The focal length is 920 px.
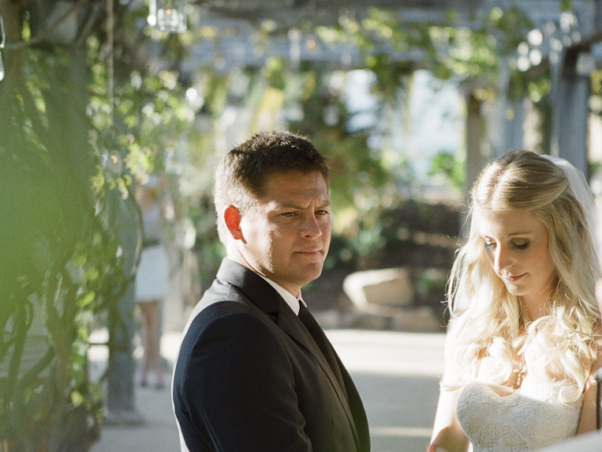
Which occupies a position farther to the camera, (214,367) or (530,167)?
(530,167)

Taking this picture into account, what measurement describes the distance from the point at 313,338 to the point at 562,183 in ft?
2.46

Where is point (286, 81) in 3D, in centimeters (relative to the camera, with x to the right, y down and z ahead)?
(-26, -245, 1579)

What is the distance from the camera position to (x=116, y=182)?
14.6 ft

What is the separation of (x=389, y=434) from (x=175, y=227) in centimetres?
284

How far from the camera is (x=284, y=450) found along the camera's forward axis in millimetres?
1587

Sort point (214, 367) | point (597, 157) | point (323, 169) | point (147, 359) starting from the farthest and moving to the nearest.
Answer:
1. point (597, 157)
2. point (147, 359)
3. point (323, 169)
4. point (214, 367)

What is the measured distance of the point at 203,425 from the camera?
166 centimetres

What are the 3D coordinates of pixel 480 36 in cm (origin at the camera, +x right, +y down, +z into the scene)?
(211, -222, 1092)

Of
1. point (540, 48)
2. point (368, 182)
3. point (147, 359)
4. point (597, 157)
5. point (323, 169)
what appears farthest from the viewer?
point (597, 157)

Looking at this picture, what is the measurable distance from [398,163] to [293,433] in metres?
18.6

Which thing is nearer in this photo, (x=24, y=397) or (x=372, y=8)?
(x=24, y=397)

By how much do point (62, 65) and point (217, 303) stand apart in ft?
11.7

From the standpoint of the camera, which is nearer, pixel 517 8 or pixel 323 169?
pixel 323 169

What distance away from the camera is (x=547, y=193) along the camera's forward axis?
224 centimetres

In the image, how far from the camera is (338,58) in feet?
42.1

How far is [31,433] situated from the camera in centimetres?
354

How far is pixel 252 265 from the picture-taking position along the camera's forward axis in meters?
1.92

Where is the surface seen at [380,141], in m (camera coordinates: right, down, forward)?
(1.45, -1.53, 16.87)

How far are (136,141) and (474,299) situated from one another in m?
2.82

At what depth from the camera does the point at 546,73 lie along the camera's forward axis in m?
9.88

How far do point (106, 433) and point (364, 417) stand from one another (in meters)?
4.51

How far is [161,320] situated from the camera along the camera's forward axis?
7552mm
